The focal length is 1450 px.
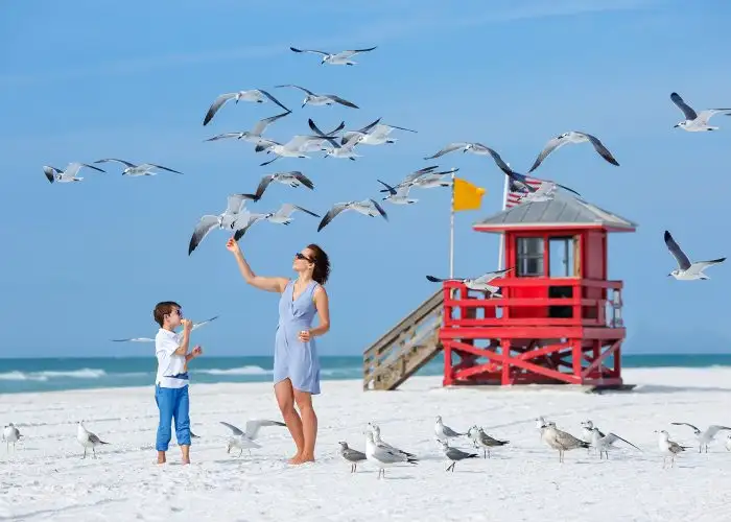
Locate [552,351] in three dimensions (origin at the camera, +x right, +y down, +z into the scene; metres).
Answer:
(3.53, 1.70, 27.41)

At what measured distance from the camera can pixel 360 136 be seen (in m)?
18.8

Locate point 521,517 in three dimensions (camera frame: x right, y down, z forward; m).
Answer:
(1.02, 1.67, 9.50)

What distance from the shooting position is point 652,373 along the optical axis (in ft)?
151

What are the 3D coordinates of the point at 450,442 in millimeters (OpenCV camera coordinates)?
(884, 1883, 15109)

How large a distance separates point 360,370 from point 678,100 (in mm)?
58245

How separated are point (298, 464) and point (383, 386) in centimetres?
1679

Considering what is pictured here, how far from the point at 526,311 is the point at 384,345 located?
2994mm

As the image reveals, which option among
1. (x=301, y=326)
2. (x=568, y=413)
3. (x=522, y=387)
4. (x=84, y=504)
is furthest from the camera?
(x=522, y=387)

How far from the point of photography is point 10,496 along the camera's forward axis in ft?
34.4

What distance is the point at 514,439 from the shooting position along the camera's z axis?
16.0 m

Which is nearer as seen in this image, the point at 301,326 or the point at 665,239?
the point at 301,326

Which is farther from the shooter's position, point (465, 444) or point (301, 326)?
point (465, 444)

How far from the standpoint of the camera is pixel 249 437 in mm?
12875

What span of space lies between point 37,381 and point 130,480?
53.1m

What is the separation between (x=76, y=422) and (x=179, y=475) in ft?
31.7

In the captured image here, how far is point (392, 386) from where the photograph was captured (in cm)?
2889

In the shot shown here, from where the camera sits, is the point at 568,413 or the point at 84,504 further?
the point at 568,413

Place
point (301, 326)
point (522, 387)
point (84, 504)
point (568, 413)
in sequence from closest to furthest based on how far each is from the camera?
point (84, 504) → point (301, 326) → point (568, 413) → point (522, 387)

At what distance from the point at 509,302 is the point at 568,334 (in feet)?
4.20

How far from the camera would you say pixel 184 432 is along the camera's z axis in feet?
39.9

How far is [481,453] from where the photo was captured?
1359 cm

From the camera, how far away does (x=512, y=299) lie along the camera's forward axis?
27.2 meters
